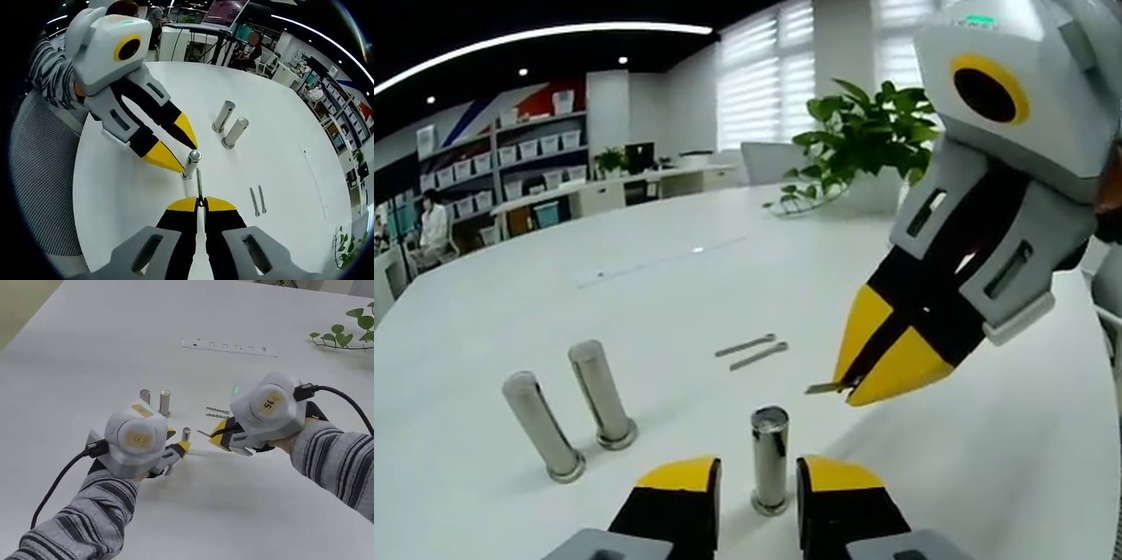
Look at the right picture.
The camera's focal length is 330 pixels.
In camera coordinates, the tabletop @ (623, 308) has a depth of 33.2 cm.
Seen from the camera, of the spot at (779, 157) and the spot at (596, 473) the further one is the spot at (779, 157).
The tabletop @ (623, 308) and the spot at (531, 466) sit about 20.6 cm from each other.
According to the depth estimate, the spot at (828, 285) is 37.1 cm from the camera.
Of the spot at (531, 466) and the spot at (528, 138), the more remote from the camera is the spot at (528, 138).
